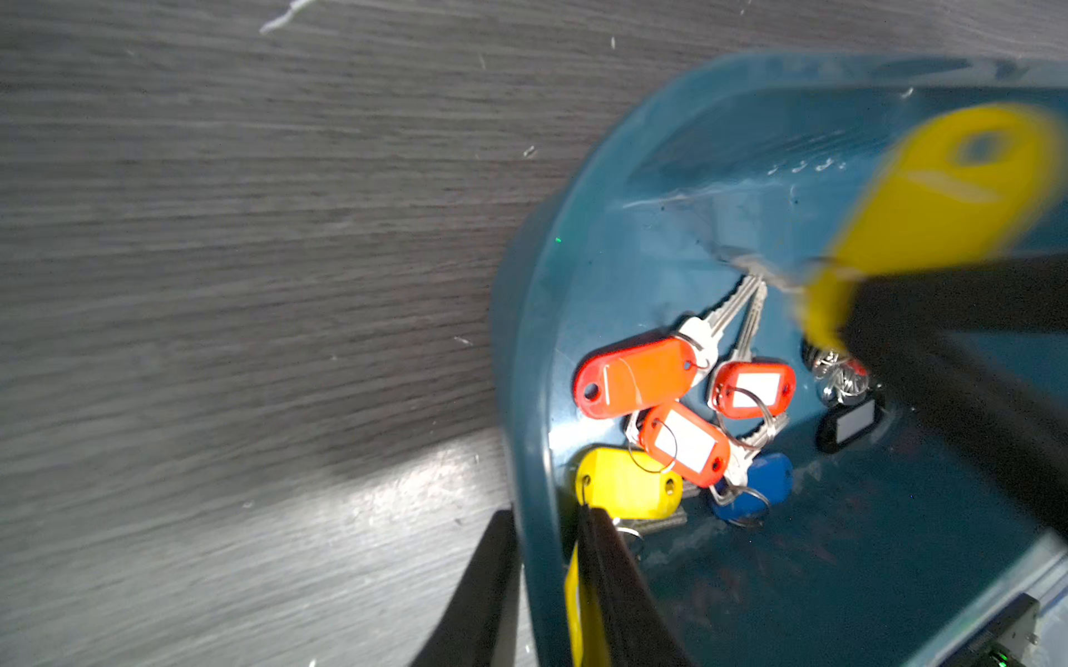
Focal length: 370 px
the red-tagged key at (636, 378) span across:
21 millimetres.
